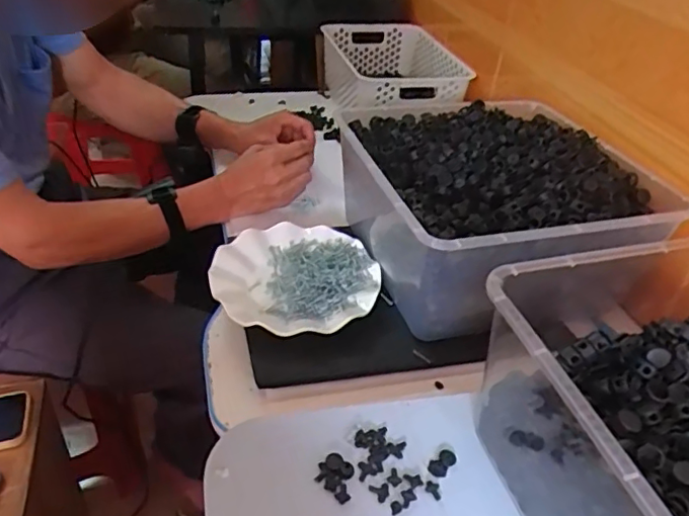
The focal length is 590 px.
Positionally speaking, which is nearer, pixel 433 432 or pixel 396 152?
pixel 433 432

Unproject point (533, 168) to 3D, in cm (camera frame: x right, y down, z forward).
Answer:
(20.1, -9.6, 64.7)

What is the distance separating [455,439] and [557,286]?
0.705 feet

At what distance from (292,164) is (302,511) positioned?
468 mm

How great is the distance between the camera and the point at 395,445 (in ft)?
1.466

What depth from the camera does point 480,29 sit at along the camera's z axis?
4.078 feet

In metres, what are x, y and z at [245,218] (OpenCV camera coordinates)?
(-0.133, -0.054, 0.790)

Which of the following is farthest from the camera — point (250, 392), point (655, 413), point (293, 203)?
point (293, 203)

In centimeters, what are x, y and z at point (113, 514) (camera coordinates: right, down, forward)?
(-41.7, 46.5, 104.7)

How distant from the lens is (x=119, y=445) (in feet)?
3.492

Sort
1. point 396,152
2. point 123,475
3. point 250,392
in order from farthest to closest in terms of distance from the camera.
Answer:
point 123,475 → point 396,152 → point 250,392

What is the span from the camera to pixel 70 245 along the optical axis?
2.203 ft

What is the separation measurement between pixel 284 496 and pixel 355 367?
0.187m

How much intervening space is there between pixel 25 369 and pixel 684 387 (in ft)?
2.567

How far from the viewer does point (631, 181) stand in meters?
0.654

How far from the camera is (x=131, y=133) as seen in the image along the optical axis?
36.00 inches

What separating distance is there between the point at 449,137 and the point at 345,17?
60.9cm

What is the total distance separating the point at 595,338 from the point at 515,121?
378 mm

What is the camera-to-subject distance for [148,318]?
0.790 m

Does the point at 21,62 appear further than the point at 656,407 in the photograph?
Yes

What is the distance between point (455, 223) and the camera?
22.96 inches

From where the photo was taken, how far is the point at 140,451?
108.2 cm
